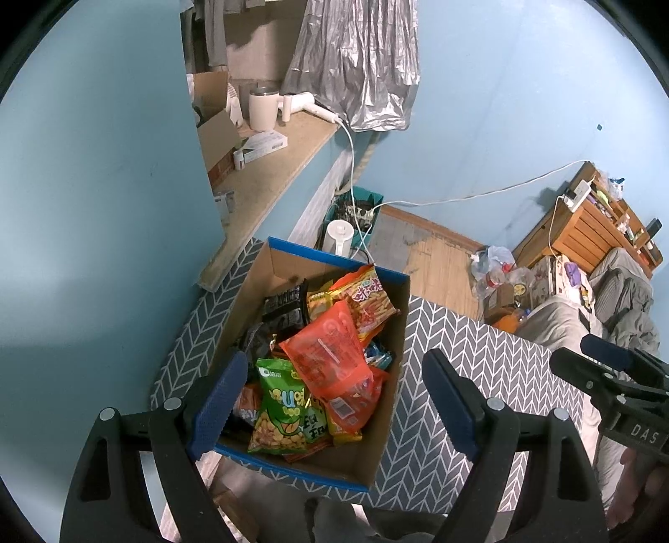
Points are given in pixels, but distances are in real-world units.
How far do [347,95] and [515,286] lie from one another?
1.22 meters

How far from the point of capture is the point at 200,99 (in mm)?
403

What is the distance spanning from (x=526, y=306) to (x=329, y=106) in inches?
52.25

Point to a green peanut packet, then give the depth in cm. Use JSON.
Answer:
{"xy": [277, 413], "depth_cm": 26.0}

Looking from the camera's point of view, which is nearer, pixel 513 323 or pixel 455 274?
pixel 513 323

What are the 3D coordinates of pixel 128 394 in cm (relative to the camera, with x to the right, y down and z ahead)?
(-31.7, 17.7, 27.2)

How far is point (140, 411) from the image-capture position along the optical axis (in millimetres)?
302

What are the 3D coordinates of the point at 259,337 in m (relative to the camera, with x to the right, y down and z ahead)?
(-0.091, 0.071, 0.303)

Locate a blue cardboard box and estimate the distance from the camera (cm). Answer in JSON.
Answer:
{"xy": [386, 417], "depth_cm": 27.0}

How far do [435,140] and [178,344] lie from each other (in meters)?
1.30

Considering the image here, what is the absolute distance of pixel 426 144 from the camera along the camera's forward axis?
43.01 inches

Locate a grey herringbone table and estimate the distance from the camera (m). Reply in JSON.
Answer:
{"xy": [480, 376], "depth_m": 0.406}

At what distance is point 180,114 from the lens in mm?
214

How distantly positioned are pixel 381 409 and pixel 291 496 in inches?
34.65

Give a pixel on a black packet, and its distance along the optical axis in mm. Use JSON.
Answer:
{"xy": [284, 309], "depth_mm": 376}

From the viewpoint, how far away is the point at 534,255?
113.3cm

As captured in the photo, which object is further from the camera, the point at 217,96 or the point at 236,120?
the point at 236,120

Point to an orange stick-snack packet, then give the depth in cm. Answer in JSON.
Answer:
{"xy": [371, 299], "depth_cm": 32.7}

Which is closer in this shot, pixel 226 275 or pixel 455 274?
pixel 226 275

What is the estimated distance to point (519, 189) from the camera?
41.16 inches

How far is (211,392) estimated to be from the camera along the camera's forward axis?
7.7 centimetres

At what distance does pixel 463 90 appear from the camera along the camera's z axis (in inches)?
30.65

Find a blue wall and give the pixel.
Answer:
(104,208)
